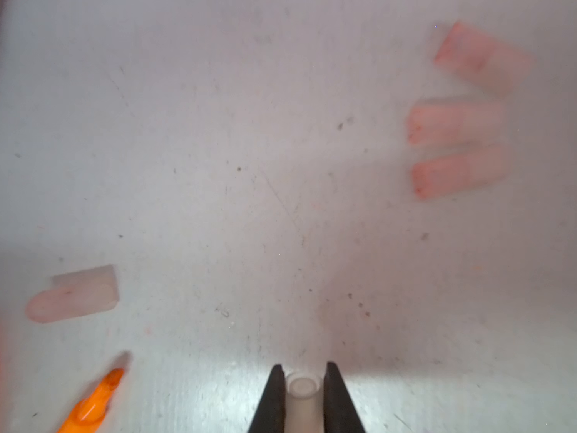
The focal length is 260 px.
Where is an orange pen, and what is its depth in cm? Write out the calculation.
Pixel: (86, 418)
Edges: (72, 410), (97, 427)
Apparent span = √((97 - 72)² + (427 - 410)²) = 30 px
True span ≈ 1.4 cm
Distance from the camera = focal length · true span / apparent span = 260 · 1.4 / 30 = 12.1 cm
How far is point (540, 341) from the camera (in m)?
0.115
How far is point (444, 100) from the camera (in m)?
0.121
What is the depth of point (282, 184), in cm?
12.7
